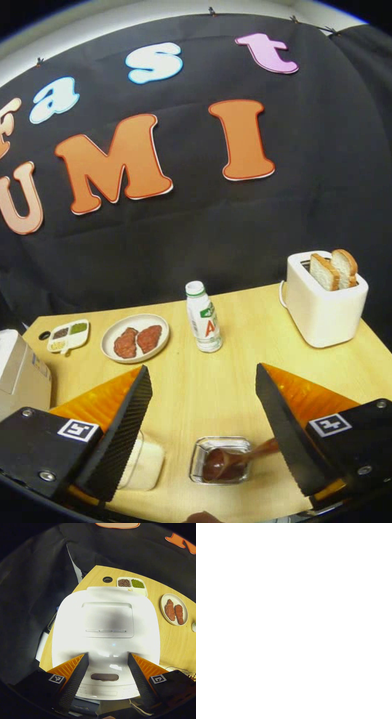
**Would you say the spot at pixel <60, 626> is behind the spot at pixel <118, 660>, depth-wise, from the camera's view? Reply YES or NO.**
YES

**Report the depth difference of the spot at pixel <37, 632> with respect to the dark oval button located at <105, 676>. No need to be exact.**
22 inches

**For the spot at pixel <167, 646> and the white rice cooker located at <107, 623>, which is farther from the camera?**
the spot at pixel <167, 646>

**The spot at pixel <79, 640> is how far from the camera? No need to be exact.**
7 inches

**camera to the spot at pixel <133, 613> distance pls
No need to be exact.**
7 inches

